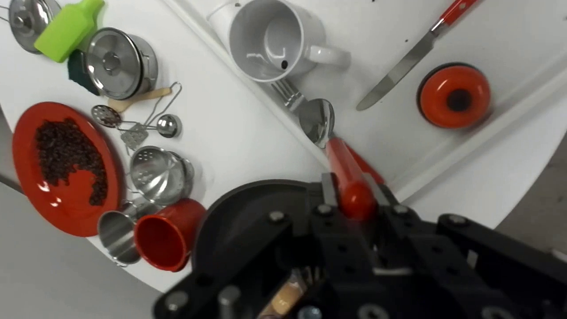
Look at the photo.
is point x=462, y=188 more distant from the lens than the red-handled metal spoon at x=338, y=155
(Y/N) Y
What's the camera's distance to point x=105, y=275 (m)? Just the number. 0.801
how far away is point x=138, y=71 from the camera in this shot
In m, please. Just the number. 0.455
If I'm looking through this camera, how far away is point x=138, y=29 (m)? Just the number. 0.480
